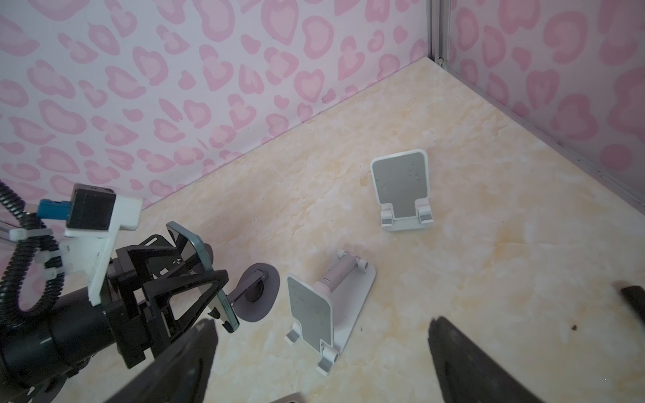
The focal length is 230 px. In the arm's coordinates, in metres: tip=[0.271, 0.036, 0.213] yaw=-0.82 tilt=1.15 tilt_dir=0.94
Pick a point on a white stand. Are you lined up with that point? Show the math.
White stand: pixel (328, 304)
Spot straight below the gripper: (393, 363)
Error right in the image ≈ -0.040 m
Error up in the image ≈ 0.040 m
Image right, in the arm's axes = (cos(yaw), sin(yaw)) = (cos(-0.82), sin(-0.82)) = (0.682, -0.731)
Image up, in the arm's axes = (-sin(yaw), cos(yaw)) = (0.731, 0.682)
Move = error right × image right + error up × image up = -0.040 × (0.682, -0.731) + 0.040 × (0.731, 0.682) = (0.002, 0.057) m
Goal = tip + move = (0.271, 0.036) + (0.002, 0.057) = (0.273, 0.093) m
Length of the move = √(0.002² + 0.057²) = 0.057 m
Lined up (within 0.02 m)? 0.057 ≥ 0.02, so no
